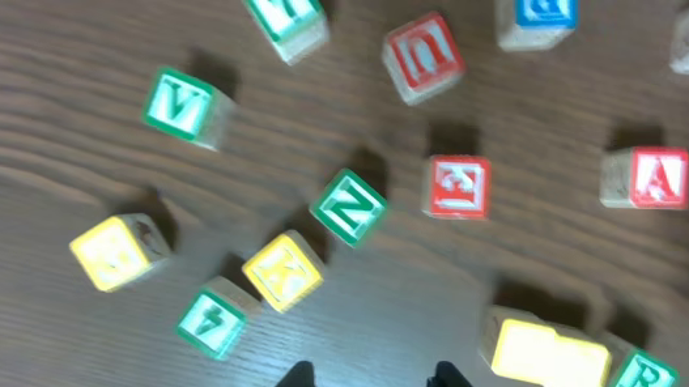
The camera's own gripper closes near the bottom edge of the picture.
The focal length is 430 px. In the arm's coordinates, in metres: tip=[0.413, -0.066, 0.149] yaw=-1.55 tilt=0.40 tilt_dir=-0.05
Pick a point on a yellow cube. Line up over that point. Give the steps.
Yellow cube: pixel (283, 269)
Where the gripper would land: (359, 277)
Error right in the image ≈ -0.040 m
Error up in the image ≈ 0.008 m
Image right, in the arm's axes = (cos(yaw), sin(yaw)) = (cos(-1.55), sin(-1.55)) = (0.021, -1.000)
Image up, in the arm's axes = (-sin(yaw), cos(yaw)) = (1.000, 0.021)
Move = error right × image right + error up × image up = -0.040 × (0.021, -1.000) + 0.008 × (1.000, 0.021) = (0.007, 0.040) m
Target = tip + move = (0.413, -0.066) + (0.007, 0.040) = (0.420, -0.026) m
Length of the move = √(0.007² + 0.040²) = 0.041 m
Lined up already (within 0.02 m)? 0.041 ≥ 0.02, so no
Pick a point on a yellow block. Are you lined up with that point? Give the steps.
Yellow block: pixel (577, 368)
Where the gripper would land: (359, 277)
Error right in the image ≈ 0.117 m
Error up in the image ≈ -0.044 m
Image right, in the arm's axes = (cos(yaw), sin(yaw)) = (cos(-1.55), sin(-1.55)) = (0.021, -1.000)
Image up, in the arm's axes = (-sin(yaw), cos(yaw)) = (1.000, 0.021)
Move = error right × image right + error up × image up = 0.117 × (0.021, -1.000) + (-0.044) × (1.000, 0.021) = (-0.042, -0.118) m
Target = tip + move = (0.413, -0.066) + (-0.042, -0.118) = (0.371, -0.184) m
Length of the move = √((-0.042)² + (-0.118)²) = 0.125 m
Lined up (within 0.02 m)? 0.125 ≥ 0.02, so no
